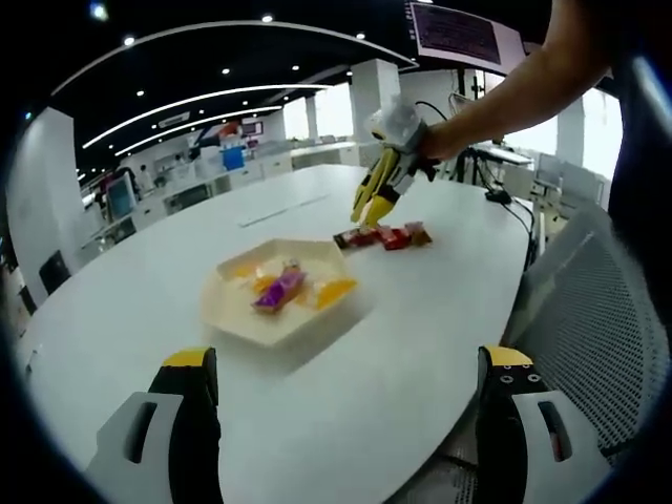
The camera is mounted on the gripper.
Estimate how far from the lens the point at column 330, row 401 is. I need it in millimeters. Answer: About 164mm from the camera.
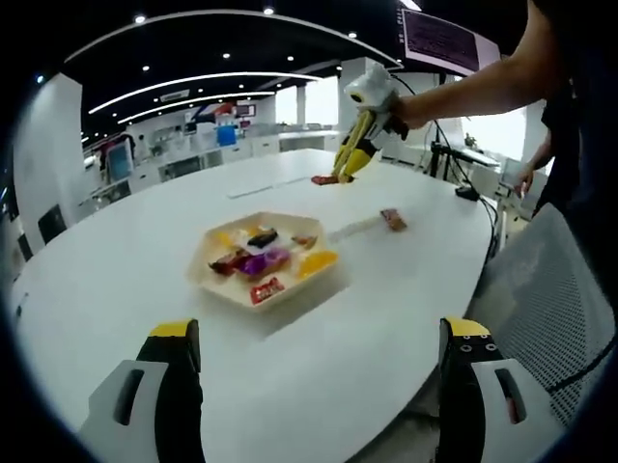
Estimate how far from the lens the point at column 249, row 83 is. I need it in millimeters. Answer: About 5035mm from the camera.
